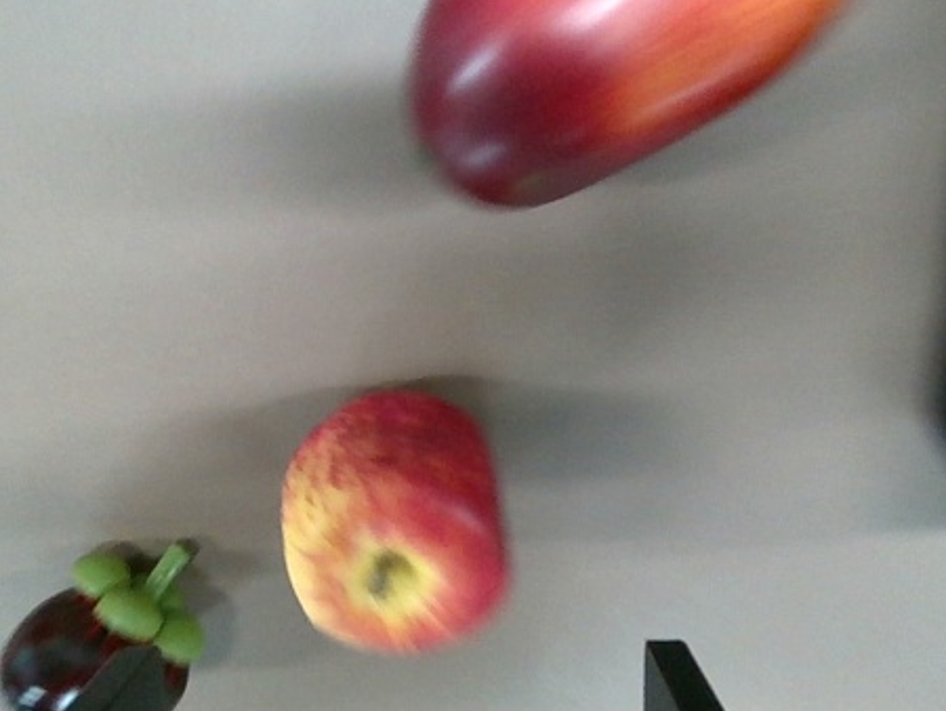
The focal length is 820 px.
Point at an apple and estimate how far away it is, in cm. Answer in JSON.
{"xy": [392, 501], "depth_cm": 21.8}
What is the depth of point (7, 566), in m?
0.306
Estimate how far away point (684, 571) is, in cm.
30.3
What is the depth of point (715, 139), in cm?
23.2
